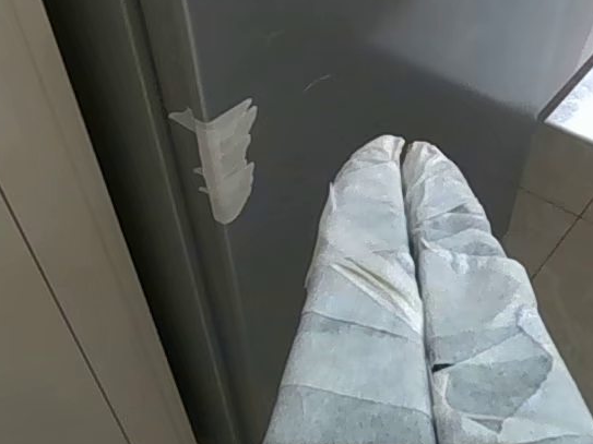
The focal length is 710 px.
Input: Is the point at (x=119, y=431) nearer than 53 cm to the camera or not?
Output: No.
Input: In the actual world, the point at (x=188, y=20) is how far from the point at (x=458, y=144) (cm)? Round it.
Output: ~51 cm.
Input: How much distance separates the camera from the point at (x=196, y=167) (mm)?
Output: ~503 mm.
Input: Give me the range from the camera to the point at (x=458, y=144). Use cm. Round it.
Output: ~84 cm.
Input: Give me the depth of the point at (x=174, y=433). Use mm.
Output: ~821 mm.
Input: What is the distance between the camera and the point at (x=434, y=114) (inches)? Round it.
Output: ~29 in.
